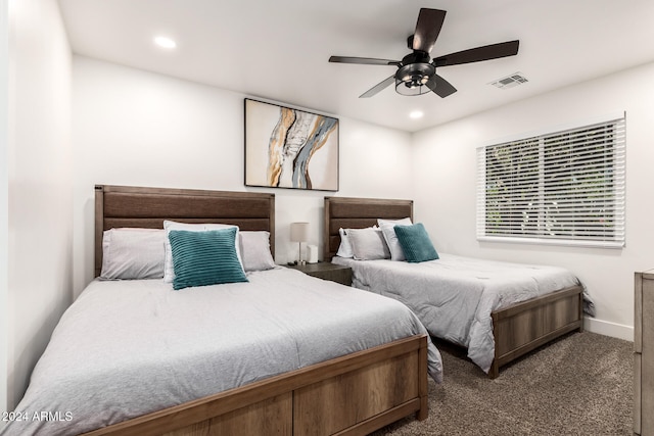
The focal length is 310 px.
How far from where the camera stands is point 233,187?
3389 millimetres

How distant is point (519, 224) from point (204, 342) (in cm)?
372

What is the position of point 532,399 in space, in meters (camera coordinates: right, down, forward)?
(1.30, 1.15, 1.98)

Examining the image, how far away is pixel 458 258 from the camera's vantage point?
12.3ft

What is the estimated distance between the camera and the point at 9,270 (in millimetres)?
1129

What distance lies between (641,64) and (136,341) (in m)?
4.35

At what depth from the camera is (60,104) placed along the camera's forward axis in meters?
2.14

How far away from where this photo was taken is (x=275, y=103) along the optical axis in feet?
12.0

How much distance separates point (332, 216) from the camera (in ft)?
13.0

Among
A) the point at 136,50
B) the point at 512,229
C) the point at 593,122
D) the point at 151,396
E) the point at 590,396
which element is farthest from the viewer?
the point at 512,229

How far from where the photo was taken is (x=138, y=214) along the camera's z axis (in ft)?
9.16

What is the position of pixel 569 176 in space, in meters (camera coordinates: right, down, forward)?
(2.55, -0.44, 3.29)

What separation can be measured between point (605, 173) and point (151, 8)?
4.10m

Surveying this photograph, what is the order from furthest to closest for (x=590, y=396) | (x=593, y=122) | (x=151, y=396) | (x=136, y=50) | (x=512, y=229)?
1. (x=512, y=229)
2. (x=593, y=122)
3. (x=136, y=50)
4. (x=590, y=396)
5. (x=151, y=396)

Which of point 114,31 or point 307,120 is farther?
point 307,120

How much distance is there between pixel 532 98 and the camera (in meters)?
3.55

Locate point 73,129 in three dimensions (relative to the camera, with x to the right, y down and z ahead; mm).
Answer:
(-2132, -746, 2635)

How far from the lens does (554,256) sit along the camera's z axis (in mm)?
3363

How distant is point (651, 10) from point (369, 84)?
2.06 meters

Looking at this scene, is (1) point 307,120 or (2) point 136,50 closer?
(2) point 136,50

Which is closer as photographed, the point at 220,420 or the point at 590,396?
the point at 220,420

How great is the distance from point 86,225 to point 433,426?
303 cm

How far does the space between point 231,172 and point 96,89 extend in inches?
52.2
